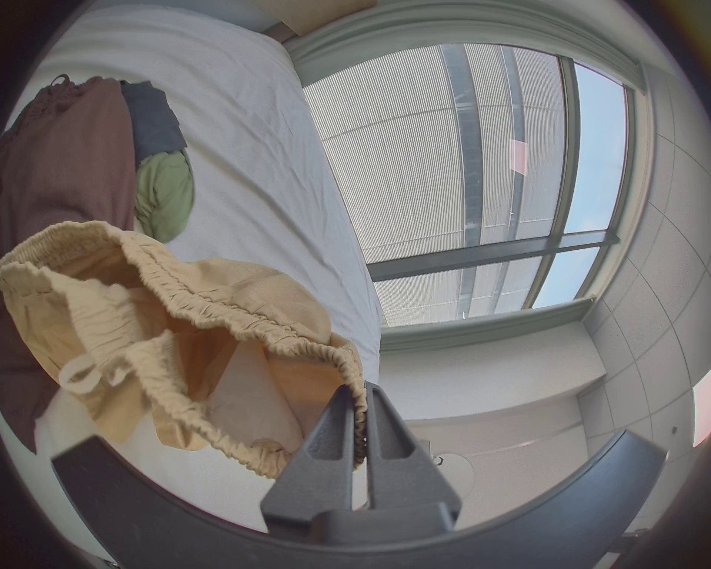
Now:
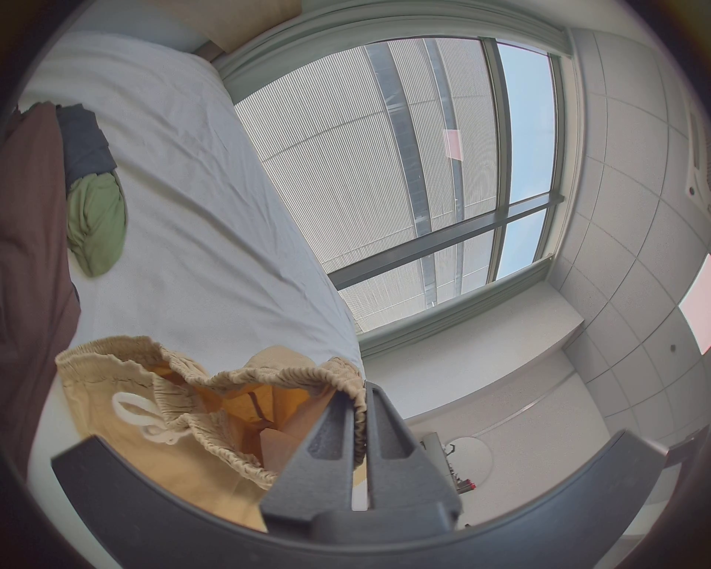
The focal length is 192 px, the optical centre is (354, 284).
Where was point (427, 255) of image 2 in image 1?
[470, 267]
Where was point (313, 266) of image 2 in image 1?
[354, 255]
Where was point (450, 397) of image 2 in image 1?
[454, 410]
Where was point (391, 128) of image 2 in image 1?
[458, 130]
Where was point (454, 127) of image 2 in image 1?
[522, 138]
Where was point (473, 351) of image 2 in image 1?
[490, 372]
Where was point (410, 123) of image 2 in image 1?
[478, 128]
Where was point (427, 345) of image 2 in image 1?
[447, 353]
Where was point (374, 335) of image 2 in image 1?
[398, 331]
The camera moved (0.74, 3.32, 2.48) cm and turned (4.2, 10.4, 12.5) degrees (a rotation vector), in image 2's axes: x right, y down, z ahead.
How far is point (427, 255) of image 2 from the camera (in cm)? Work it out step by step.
Match in image 1: (470, 267)
Lens distortion: too large to triangulate
Estimated depth ≈ 151.6 cm
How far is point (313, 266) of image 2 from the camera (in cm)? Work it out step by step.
Match in image 1: (354, 255)
Lens distortion: small
Without the rotation = (354, 255) rotated by (-4.2, -10.4, -12.5) degrees = (314, 273)
Disparity in y = 273 − 266 = 7 px, too small to triangulate
Estimated depth ≈ 110.1 cm
